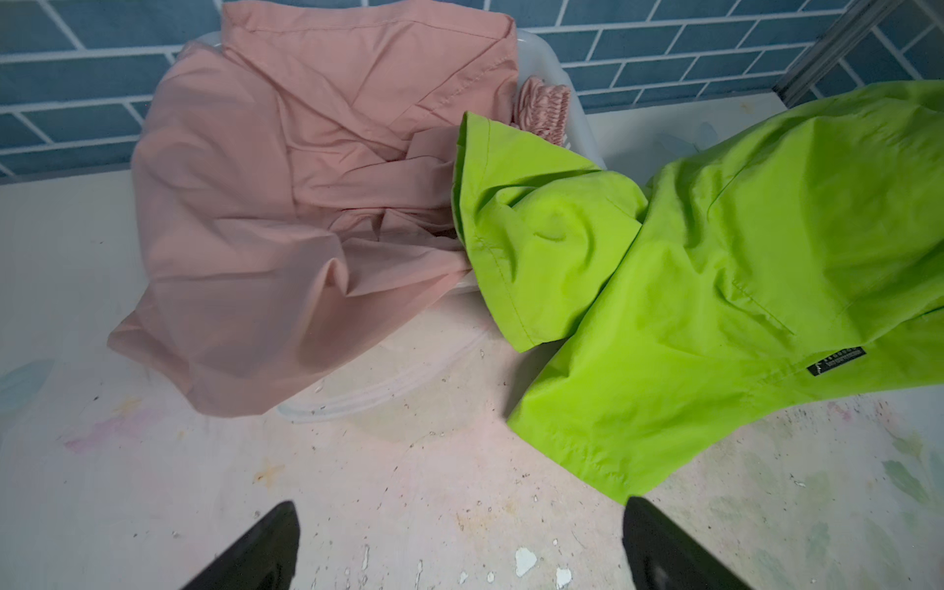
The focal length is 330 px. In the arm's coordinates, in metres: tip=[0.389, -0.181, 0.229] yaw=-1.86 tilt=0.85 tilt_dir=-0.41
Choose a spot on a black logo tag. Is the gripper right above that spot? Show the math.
Black logo tag: at (847, 355)
Spot straight below the gripper: (422, 480)
Error right in the image: about 0.340 m
Error up in the image: about 0.089 m
Image right, in the arm's axes = (cos(yaw), sin(yaw)) = (cos(-1.86), sin(-1.86)) = (-0.285, -0.958)
Image up, in the arm's axes = (-sin(yaw), cos(yaw)) = (0.958, -0.285)
Move = error right * image right + error up * image up = 0.340 * (-0.285, -0.958) + 0.089 * (0.958, -0.285) = (-0.012, -0.351) m
New position = tip + move = (0.389, -0.181) + (-0.012, -0.351) = (0.377, -0.532) m
Distance to move = sqrt((-0.012)^2 + (-0.351)^2) = 0.351 m
Lined up (within 0.02 m)? 0.351 >= 0.02, so no
